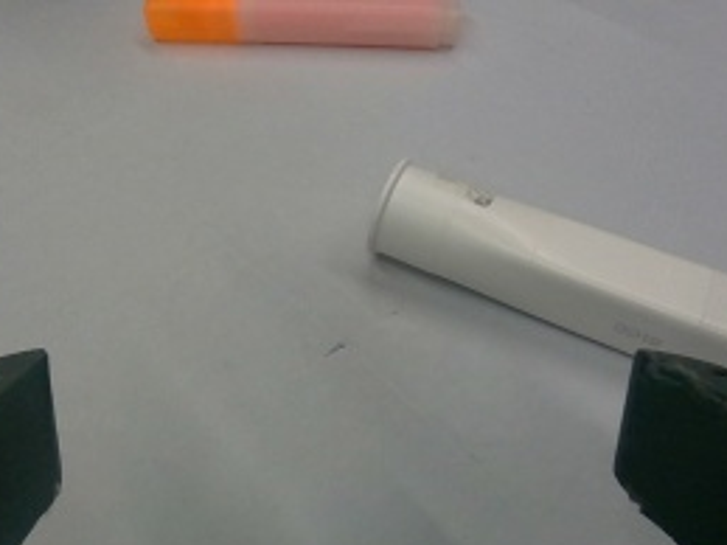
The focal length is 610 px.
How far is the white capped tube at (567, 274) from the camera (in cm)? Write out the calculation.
True size ≈ 2.4 cm
Edges: (551, 325), (584, 226)
Apparent size = √((584 − 551)² + (325 − 226)²) = 104 px
Depth = focal length × true size / apparent size = 610 × 2.4 / 104 = 14.1 cm
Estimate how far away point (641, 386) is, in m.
0.086
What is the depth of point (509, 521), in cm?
13.1
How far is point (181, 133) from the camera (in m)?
0.206
